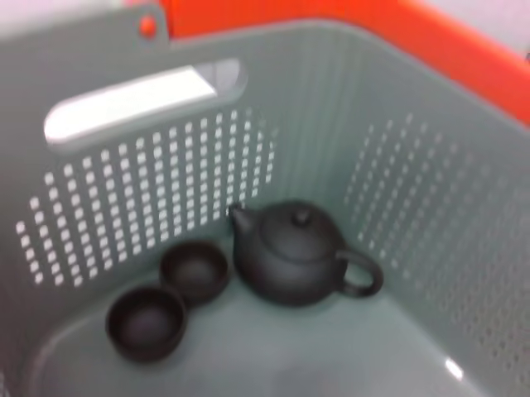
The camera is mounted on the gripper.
- How much jaw opening does the teapot require? I need it in centimeters.
- roughly 8.8 cm
- How far into the scene is the teapot, counting from the camera? I need it in centimeters.
- roughly 33.5 cm
